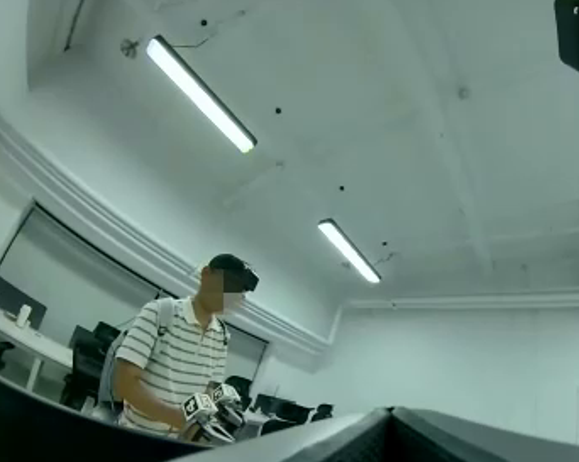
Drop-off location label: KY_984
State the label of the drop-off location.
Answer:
The drop-off location is labelled KY_984.
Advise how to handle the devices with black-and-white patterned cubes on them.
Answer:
Hold them firmly by their grips and avoid bumping or covering the patterned faces.
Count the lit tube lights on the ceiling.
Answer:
Two lights
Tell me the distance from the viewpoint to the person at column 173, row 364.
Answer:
0.97 meters.
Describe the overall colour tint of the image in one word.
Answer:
Greenish
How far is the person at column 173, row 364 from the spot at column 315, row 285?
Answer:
I'd say 3.56 meters.
